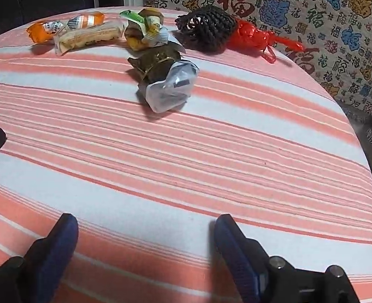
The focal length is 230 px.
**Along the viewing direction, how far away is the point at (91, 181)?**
It's roughly 13.0 centimetres from the lens.

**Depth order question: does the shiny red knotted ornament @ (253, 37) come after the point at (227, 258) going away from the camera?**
yes

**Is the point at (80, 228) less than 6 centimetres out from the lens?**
no

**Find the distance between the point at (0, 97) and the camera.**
Looks like 17.2 centimetres.

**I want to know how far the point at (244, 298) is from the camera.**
The camera is 7.5 centimetres from the point at (244, 298).

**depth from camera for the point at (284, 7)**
That's 52.1 centimetres.

